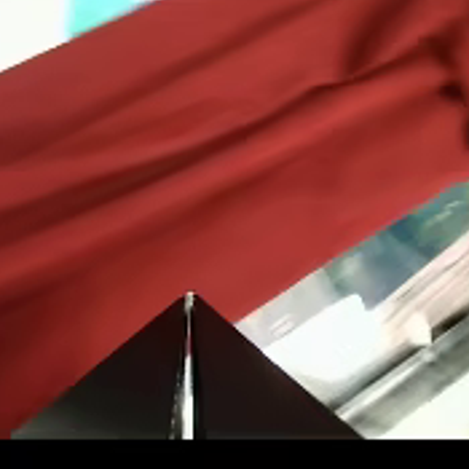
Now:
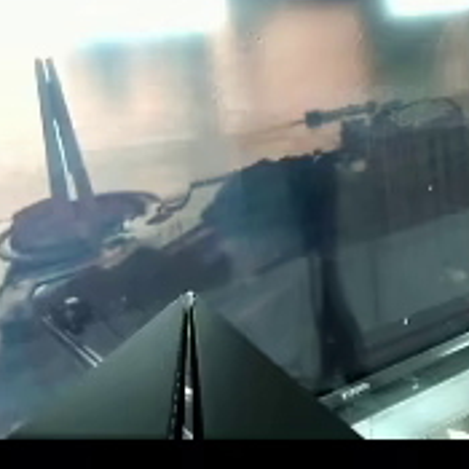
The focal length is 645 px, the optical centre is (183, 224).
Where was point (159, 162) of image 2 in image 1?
out of view
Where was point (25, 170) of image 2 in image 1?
out of view
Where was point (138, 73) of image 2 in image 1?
out of view
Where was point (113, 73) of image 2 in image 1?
out of view
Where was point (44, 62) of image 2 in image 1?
out of view
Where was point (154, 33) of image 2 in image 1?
out of view
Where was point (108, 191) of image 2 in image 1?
out of view
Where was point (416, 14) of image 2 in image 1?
out of view
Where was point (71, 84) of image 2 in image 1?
out of view
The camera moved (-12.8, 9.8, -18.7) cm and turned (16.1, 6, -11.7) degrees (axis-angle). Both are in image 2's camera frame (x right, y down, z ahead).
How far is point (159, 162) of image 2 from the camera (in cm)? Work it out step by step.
Same point in image 1: out of view, so can't triangulate
Estimated depth ~ 40.8 cm
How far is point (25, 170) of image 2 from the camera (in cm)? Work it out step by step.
Same point in image 1: out of view, so can't triangulate
Estimated depth ~ 37.1 cm
